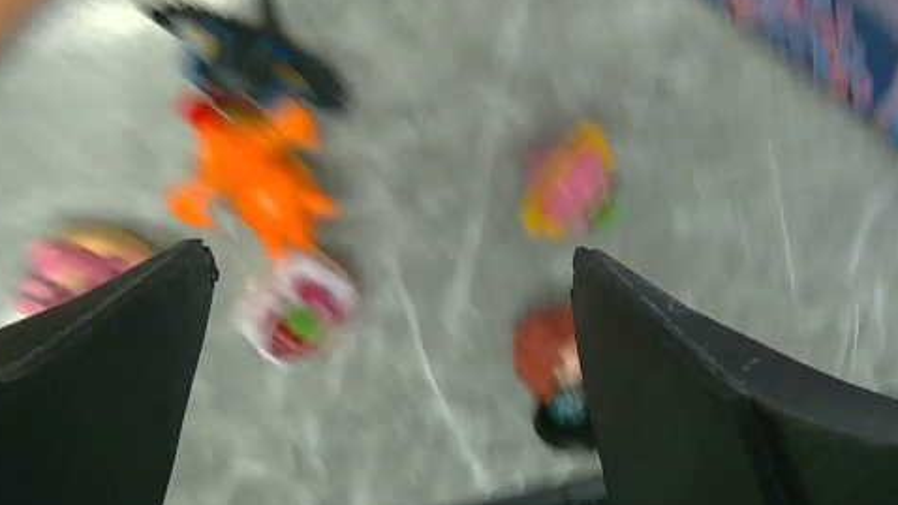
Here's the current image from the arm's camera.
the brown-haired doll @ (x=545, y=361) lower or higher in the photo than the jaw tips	lower
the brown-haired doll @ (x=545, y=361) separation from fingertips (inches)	8.9
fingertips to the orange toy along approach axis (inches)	5.0
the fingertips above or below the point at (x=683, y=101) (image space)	below
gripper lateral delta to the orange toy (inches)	2.8 left
